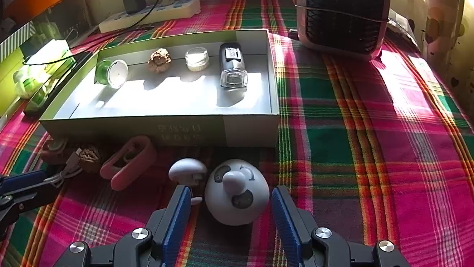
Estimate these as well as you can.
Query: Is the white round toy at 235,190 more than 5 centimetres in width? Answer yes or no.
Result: No
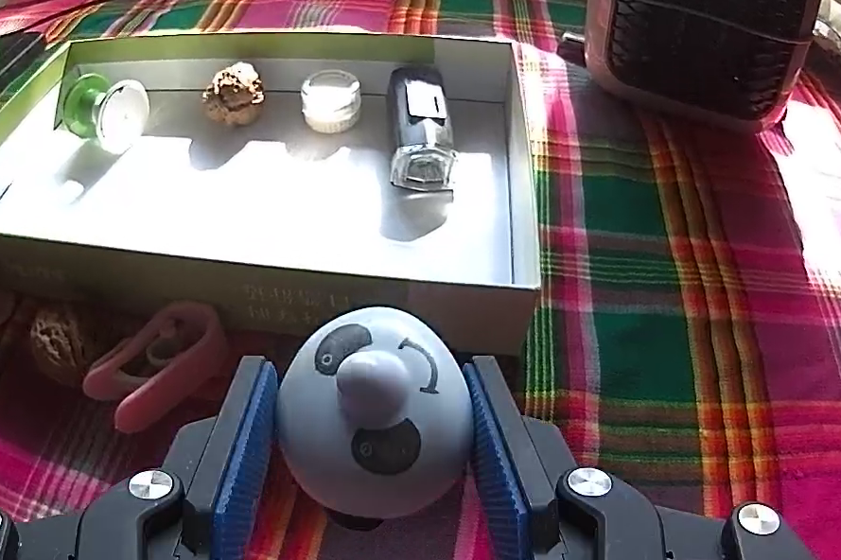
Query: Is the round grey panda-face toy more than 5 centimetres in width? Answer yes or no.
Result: No
